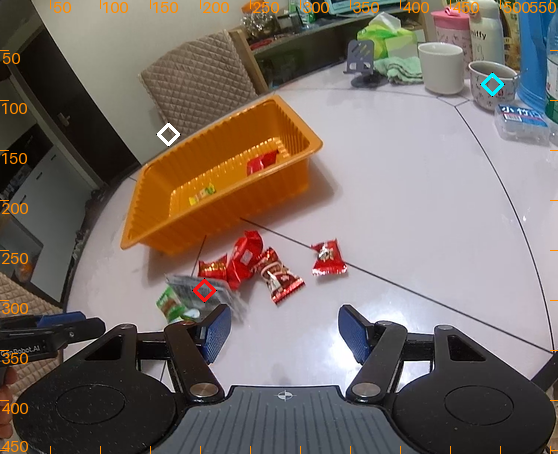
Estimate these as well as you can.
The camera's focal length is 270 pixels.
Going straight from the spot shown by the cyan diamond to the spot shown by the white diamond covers 58.6 in.
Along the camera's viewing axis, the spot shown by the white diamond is 55.2 in out.
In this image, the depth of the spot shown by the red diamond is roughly 9.7 in.
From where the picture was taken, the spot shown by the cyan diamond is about 11.0 in away.
